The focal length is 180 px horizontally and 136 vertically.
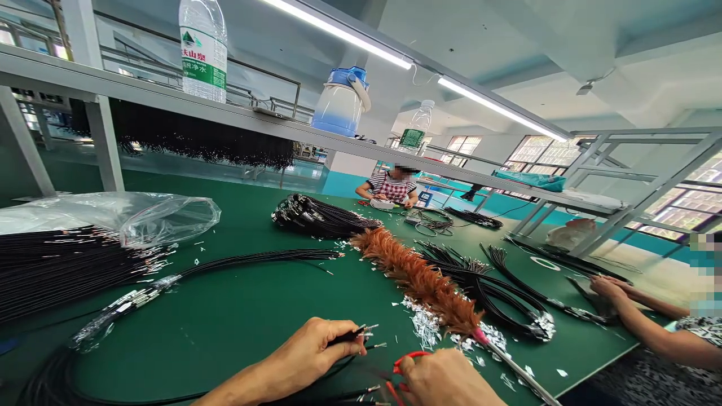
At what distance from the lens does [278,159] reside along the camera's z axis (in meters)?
1.79

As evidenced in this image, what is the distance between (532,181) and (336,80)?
3.430ft

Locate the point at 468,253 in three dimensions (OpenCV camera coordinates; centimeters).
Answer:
(54.3, 32.8, 85.7)

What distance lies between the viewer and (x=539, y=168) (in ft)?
18.48

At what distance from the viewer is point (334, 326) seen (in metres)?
0.23

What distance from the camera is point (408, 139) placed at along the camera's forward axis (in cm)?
47.6

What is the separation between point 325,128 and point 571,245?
215.6 centimetres

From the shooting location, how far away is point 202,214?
0.64 metres

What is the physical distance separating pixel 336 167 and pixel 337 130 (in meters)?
1.57

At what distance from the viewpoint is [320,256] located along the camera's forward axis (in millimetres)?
544

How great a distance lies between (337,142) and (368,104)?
0.17m

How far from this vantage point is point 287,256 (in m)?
0.48

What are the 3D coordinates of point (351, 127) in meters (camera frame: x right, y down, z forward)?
(-0.013, -0.256, 0.454)

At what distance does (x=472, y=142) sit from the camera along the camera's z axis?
7.68m

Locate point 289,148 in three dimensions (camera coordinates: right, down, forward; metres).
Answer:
(-0.698, -0.745, 1.832)

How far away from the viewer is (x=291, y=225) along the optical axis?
65.5 centimetres

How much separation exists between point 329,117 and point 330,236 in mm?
532

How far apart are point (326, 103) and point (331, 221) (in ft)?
1.45
